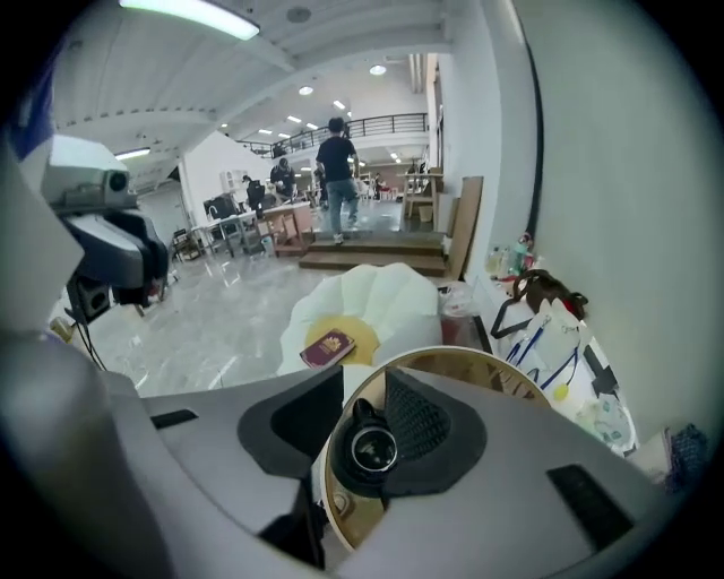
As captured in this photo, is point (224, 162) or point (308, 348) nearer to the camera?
point (308, 348)

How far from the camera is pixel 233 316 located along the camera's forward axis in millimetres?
1458

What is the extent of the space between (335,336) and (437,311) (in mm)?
498

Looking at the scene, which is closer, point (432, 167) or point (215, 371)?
point (215, 371)

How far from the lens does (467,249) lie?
135.3 cm

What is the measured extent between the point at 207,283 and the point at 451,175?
3945mm

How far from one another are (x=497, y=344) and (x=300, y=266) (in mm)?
2229

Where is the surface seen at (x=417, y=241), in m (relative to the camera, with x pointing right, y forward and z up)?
(0.691, 2.097, 0.560)

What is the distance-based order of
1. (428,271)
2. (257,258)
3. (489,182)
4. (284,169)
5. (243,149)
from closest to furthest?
(489,182) < (428,271) < (257,258) < (284,169) < (243,149)

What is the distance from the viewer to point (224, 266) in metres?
2.64

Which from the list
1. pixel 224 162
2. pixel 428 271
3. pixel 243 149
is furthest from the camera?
pixel 243 149

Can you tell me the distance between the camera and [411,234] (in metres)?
2.30

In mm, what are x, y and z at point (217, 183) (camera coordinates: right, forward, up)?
(-4153, 3570, 2892)

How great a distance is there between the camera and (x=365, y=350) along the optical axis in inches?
32.12

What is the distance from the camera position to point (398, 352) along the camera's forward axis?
2.287 ft

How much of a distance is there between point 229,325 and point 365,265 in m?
1.39

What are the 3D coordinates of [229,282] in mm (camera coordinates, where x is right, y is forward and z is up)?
(-1936, 2099, 45)

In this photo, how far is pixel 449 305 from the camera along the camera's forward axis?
3.077 feet

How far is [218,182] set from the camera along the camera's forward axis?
3604 mm

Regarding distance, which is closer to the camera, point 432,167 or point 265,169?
point 432,167

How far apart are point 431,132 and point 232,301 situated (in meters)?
5.45

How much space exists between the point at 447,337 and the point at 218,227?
4.90m

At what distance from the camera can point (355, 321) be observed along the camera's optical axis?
999mm
